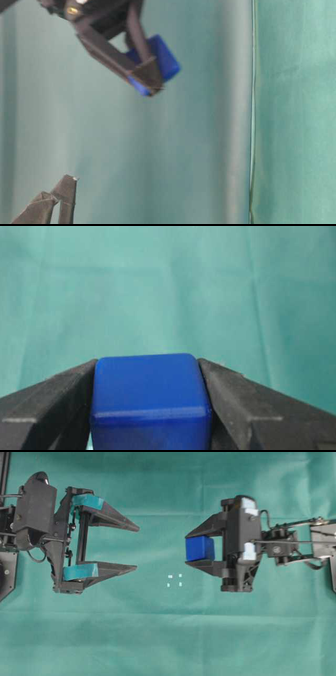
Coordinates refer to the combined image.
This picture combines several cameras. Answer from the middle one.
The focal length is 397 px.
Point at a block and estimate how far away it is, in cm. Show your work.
Pixel: (150, 400)
Edge pixels: (91, 420), (211, 420)
Span in the image = 211 - 91 = 120 px
Physical span ≈ 3.7 cm
Distance = focal length * physical span / span in the image = 397 * 3.7 / 120 = 12.2 cm
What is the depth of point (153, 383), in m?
0.130
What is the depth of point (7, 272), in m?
0.417
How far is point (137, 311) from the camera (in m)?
0.423
